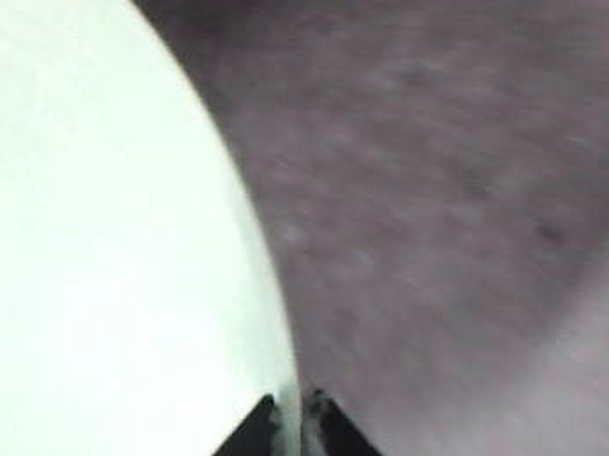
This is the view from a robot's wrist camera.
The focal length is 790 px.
Looking through the camera, the surface at (6,331) is about 7.0 inches away.
Given the surface at (495,4) and the surface at (76,303), the farther one from the lens is the surface at (495,4).
In camera coordinates, the surface at (4,141) has a depth of 6.6 inches.
distance from the surface at (71,405) to the surface at (196,143) is roughly 2.7 inches
The estimated distance from the surface at (76,303) to the surface at (6,331) is 0.8 inches.
